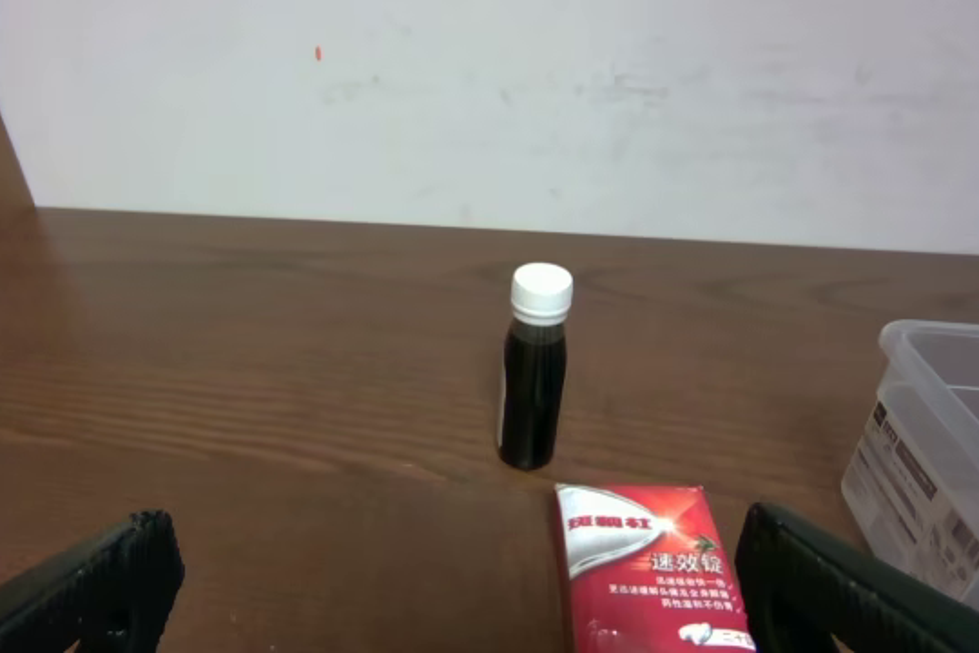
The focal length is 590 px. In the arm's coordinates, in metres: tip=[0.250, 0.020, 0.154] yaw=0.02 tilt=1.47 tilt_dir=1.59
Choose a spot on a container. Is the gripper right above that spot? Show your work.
Container: at (934, 470)
Where the gripper would land: below the image
Error right in the image ≈ 0.205 m
Error up in the image ≈ 0.112 m
Image right, in the arm's axes = (cos(yaw), sin(yaw)) = (cos(0.02), sin(0.02)) = (1.000, 0.020)
Image up, in the arm's axes = (-sin(yaw), cos(yaw)) = (-0.020, 1.000)
Move = error right · image right + error up · image up = 0.205 · (1.000, 0.020) + 0.112 · (-0.020, 1.000) = (0.203, 0.116) m
Goal = tip + move = (0.250, 0.020) + (0.203, 0.116) = (0.453, 0.136) m
Distance to move = √(0.203² + 0.116²) = 0.234 m
Lined up (within 0.02 m)? 0.234 ≥ 0.02, so no
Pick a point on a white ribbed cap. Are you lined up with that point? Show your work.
White ribbed cap: at (542, 282)
Where the gripper would land: below the image
Error right in the image ≈ 0.049 m
Error up in the image ≈ 0.193 m
Image right, in the arm's axes = (cos(yaw), sin(yaw)) = (cos(0.02), sin(0.02)) = (1.000, 0.020)
Image up, in the arm's axes = (-sin(yaw), cos(yaw)) = (-0.020, 1.000)
Move = error right · image right + error up · image up = 0.049 · (1.000, 0.020) + 0.193 · (-0.020, 1.000) = (0.045, 0.194) m
Goal = tip + move = (0.250, 0.020) + (0.045, 0.194) = (0.295, 0.214) m
Distance to move = √(0.045² + 0.194²) = 0.199 m
Lined up (within 0.02 m)? 0.199 ≥ 0.02, so no
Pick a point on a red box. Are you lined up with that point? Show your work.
Red box: at (655, 601)
Where the gripper would land: below the image
Error right in the image ≈ 0.086 m
Error up in the image ≈ 0.074 m
Image right, in the arm's axes = (cos(yaw), sin(yaw)) = (cos(0.02), sin(0.02)) = (1.000, 0.020)
Image up, in the arm's axes = (-sin(yaw), cos(yaw)) = (-0.020, 1.000)
Move = error right · image right + error up · image up = 0.086 · (1.000, 0.020) + 0.074 · (-0.020, 1.000) = (0.085, 0.076) m
Goal = tip + move = (0.250, 0.020) + (0.085, 0.076) = (0.335, 0.096) m
Distance to move = √(0.085² + 0.076²) = 0.114 m
Lined up (within 0.02 m)? 0.114 ≥ 0.02, so no
